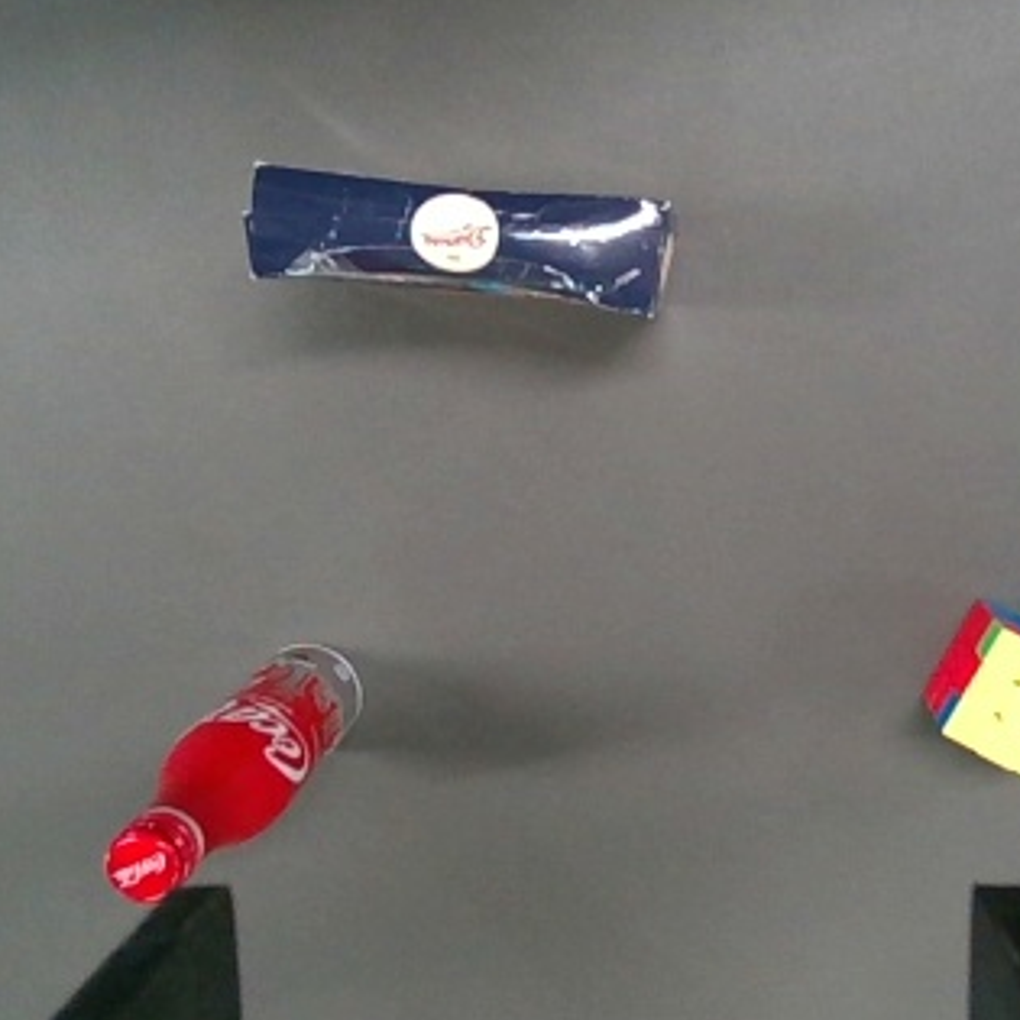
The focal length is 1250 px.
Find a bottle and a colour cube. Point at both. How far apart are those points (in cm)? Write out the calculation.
Bottle: pixel (247, 756), depth: about 50.6 cm
Colour cube: pixel (1018, 697), depth: about 56.0 cm
Offset in the image plane: about 32.8 cm
Depth offset = 56.0 - 50.6 = 5.4 cm
Straight-line distance = sqrt(offset in the image plane^2 + depth offset^2) = sqrt(32.8^2 + 5.4^2) = 33.2 cm
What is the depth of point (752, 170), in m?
0.58
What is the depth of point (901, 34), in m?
0.57
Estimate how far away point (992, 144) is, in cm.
57.6
